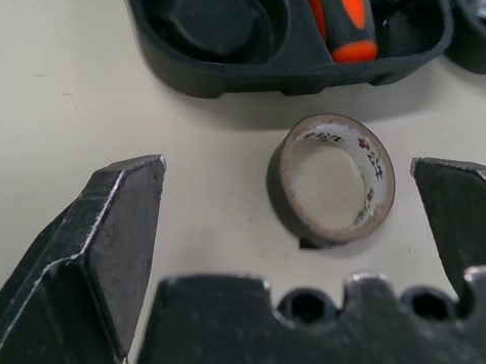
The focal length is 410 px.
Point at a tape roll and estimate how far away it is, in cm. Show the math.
Location: (336, 130)
Edge pixels: (289, 133), (373, 231)
Apparent size = sqrt((373 - 289)^2 + (231 - 133)^2) = 129 px
Real size ≈ 4.8 cm
Distance from the camera = focal length * real size / apparent size = 410 * 4.8 / 129 = 15.3 cm
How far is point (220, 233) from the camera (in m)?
0.144
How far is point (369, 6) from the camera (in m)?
0.176
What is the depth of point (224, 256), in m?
0.141
